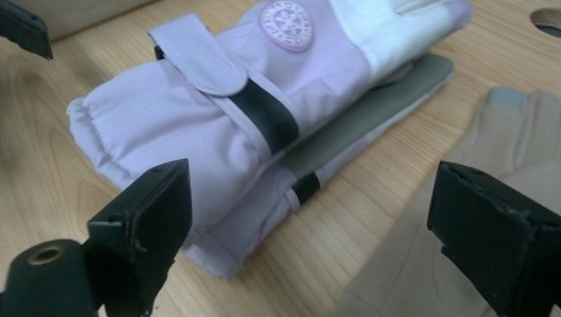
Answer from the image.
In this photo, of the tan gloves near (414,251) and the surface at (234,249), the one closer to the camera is the surface at (234,249).
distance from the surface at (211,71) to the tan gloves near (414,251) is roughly 5 inches
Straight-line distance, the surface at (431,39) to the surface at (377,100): 2 inches.
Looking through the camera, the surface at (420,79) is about 8 inches away.
